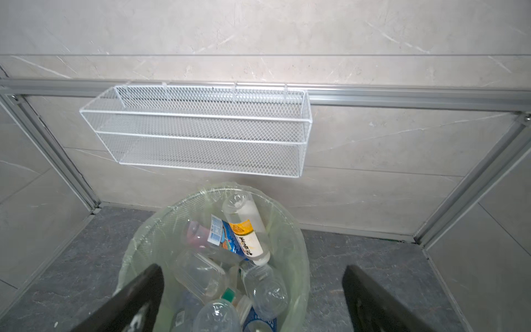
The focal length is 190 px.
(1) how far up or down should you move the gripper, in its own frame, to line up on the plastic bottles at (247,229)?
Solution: 15.7 cm down.
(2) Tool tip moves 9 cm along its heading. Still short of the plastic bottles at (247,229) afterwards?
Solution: Yes.
